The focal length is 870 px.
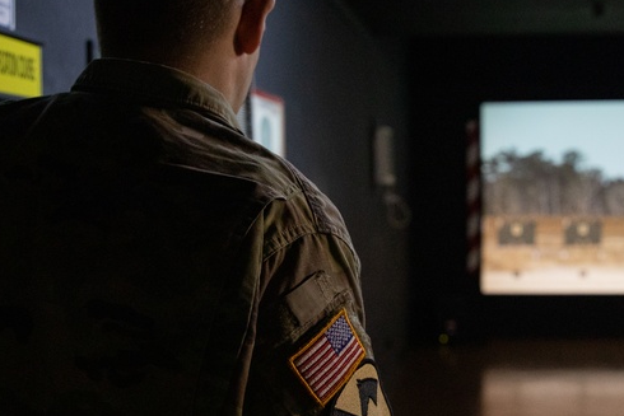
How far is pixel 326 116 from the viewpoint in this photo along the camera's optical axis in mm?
3901

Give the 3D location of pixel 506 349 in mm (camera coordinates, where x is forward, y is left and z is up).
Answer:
(6495, -1488, -1085)

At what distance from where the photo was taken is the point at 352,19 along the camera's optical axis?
4770 millimetres

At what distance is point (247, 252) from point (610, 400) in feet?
15.1

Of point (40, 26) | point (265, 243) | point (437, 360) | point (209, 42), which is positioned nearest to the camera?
point (265, 243)

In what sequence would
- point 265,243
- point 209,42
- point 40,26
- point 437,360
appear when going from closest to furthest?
point 265,243
point 209,42
point 40,26
point 437,360

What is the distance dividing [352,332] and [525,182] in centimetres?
665

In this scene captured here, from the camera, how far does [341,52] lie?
14.4 ft

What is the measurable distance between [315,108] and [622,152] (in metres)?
4.21

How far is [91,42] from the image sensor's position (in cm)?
184

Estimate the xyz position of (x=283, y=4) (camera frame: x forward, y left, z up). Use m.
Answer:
(3.09, 0.09, 0.71)

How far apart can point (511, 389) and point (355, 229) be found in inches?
62.8

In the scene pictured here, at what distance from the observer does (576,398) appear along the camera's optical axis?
4.84 m

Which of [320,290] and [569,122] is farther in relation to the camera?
[569,122]

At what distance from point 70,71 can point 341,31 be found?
2824 millimetres

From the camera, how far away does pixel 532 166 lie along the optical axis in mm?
7082

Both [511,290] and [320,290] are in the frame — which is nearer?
[320,290]

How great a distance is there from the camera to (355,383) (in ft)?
2.31

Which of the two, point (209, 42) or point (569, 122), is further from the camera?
point (569, 122)

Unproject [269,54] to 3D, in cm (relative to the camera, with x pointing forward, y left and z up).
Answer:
(290, 13, 50)

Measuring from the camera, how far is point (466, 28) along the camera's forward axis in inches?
232

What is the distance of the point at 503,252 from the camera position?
23.4 ft

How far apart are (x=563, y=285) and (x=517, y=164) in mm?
1081
